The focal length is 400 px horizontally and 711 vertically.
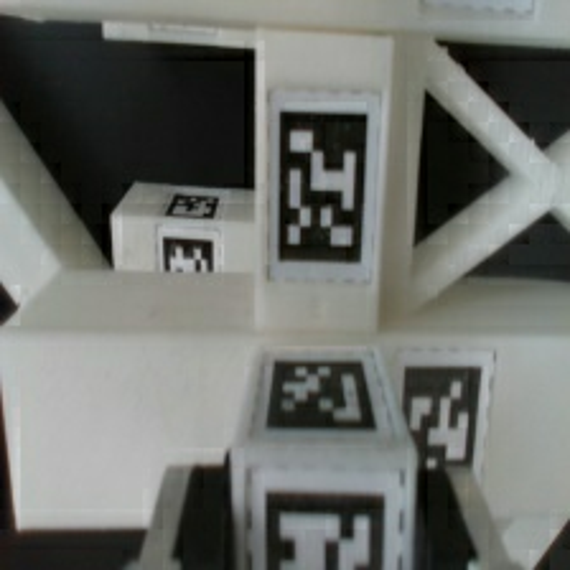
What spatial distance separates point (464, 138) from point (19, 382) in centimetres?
18.4

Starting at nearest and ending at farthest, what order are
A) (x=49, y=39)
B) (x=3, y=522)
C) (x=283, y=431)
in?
1. (x=283, y=431)
2. (x=49, y=39)
3. (x=3, y=522)

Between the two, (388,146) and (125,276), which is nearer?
(388,146)

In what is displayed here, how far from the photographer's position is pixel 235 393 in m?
0.098

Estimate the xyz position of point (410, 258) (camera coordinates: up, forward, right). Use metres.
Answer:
(0.003, 0.105, 0.032)

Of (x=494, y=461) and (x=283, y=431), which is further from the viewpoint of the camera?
(x=494, y=461)

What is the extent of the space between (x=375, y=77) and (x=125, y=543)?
21.2 cm

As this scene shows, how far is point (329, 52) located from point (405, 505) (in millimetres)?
54

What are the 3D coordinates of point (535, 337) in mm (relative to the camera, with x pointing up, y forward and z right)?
(-8, 101, 62)

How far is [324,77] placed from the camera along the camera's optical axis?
0.088 m

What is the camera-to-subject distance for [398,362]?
100 mm

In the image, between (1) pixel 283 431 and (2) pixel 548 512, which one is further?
(2) pixel 548 512

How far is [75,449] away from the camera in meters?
0.099

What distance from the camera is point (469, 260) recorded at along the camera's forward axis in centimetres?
10.5

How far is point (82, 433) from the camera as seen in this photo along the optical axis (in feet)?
0.323

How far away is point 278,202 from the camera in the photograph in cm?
9.2

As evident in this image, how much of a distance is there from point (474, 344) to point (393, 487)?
0.152ft

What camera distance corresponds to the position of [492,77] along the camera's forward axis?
0.187 meters

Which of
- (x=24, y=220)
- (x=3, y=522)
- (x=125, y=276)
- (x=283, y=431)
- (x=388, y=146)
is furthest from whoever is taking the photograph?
(x=3, y=522)

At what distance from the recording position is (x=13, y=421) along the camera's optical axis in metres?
0.097

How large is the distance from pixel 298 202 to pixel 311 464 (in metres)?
0.038

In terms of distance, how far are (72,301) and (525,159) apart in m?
0.119

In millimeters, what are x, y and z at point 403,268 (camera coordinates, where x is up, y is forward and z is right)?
(2, 105, 30)
